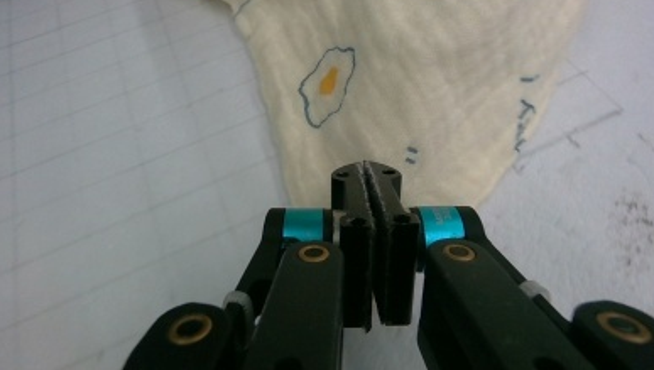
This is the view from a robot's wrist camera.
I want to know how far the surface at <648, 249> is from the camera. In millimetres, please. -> Approximately 110 mm
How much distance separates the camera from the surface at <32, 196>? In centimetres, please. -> Approximately 13.4 cm
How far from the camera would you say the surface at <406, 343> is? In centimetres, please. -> Approximately 10.3 cm
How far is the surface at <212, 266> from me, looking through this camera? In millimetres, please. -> Approximately 117 mm
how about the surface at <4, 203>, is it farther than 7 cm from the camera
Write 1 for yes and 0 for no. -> 1
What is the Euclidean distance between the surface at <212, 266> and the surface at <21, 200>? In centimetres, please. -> Approximately 8.1 cm
